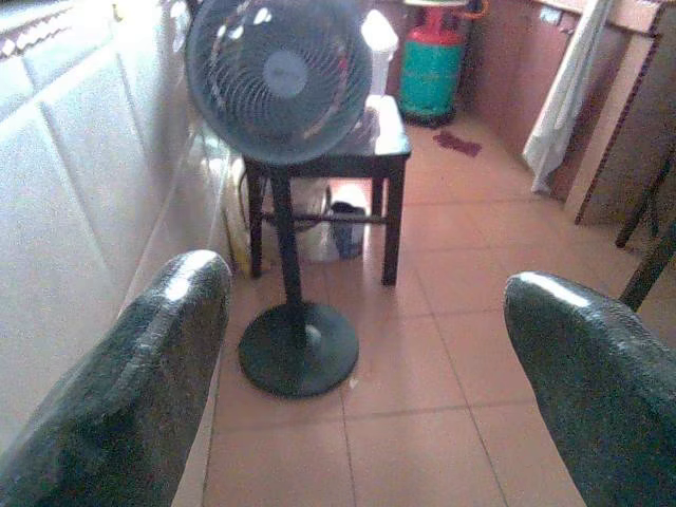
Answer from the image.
(1) What's the range from the camera to the spot at (414, 315)?
Solution: 42.9 in
(2) From the camera's point of view, is the spot at (320, 219) or the spot at (349, 118) farther away?
Solution: The spot at (320, 219)
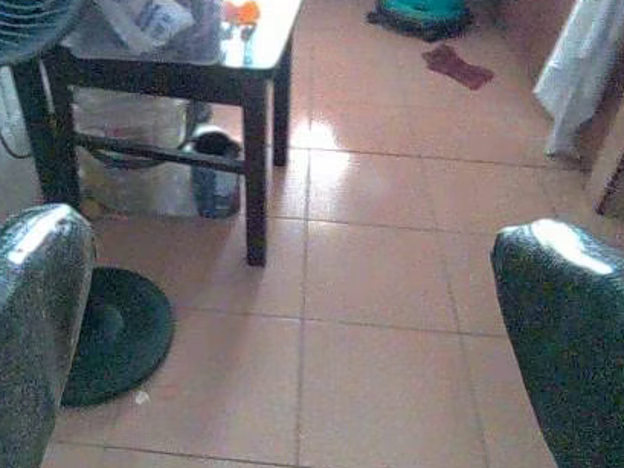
(3) What's the range from the camera to the spot at (92, 208)?
Solution: 46.6 in
(4) From the camera's point of view, is the spot at (548, 302) or the spot at (255, 298) farther away?
Solution: The spot at (255, 298)
